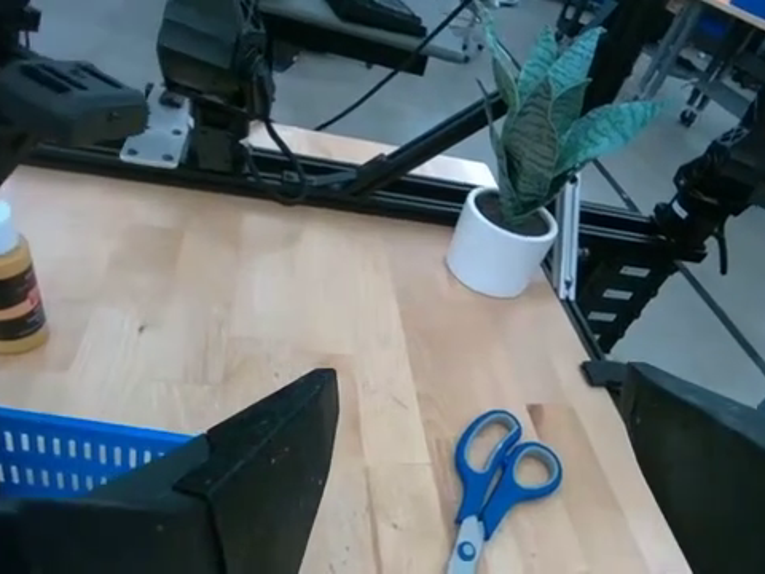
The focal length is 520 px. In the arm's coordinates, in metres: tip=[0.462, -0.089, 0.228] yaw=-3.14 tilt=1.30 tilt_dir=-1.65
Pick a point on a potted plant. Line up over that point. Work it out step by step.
Potted plant: at (529, 176)
Where the gripper would land: below the image
Gap right in the image ≈ 0.105 m
Gap up in the image ≈ 0.351 m
Image right, in the arm's axes = (cos(yaw), sin(yaw)) = (cos(-3.14), sin(-3.14)) = (-1.000, -0.002)
Image up, in the arm's axes = (-sin(yaw), cos(yaw)) = (0.002, -1.000)
Move = gap right * image right + gap up * image up = 0.105 * (-1.000, -0.002) + 0.351 * (0.002, -1.000) = (-0.104, -0.351) m
New position = tip + move = (0.462, -0.089) + (-0.104, -0.351) = (0.358, -0.440) m
Distance to move = sqrt((-0.104)^2 + (-0.351)^2) = 0.366 m
Lined up before moving (within 0.02 m)? 0.366 >= 0.02, so no
